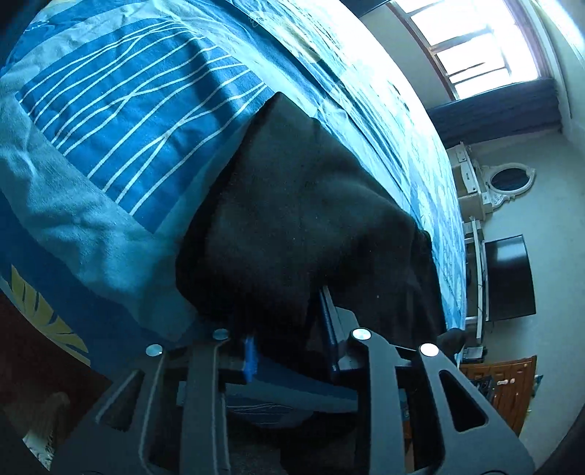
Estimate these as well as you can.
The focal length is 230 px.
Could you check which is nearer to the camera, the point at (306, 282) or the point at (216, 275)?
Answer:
Comparing the point at (306, 282) and the point at (216, 275), the smaller distance from the camera belongs to the point at (216, 275).
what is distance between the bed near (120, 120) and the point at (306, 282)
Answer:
The bed near (120, 120) and the point at (306, 282) are 13.4 cm apart.
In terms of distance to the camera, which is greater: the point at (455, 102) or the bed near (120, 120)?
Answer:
For the point at (455, 102) versus the bed near (120, 120), the deeper object is the point at (455, 102).
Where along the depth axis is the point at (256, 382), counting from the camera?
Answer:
The z-distance from the camera to the point at (256, 382) is 12.2 cm.
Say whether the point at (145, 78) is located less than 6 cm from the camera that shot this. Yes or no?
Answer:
no
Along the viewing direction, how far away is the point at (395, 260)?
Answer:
From where the picture was taken, the point at (395, 260) is about 16.8 cm away.
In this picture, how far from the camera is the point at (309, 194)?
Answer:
The picture puts the point at (309, 194) at a depth of 12.4 cm.
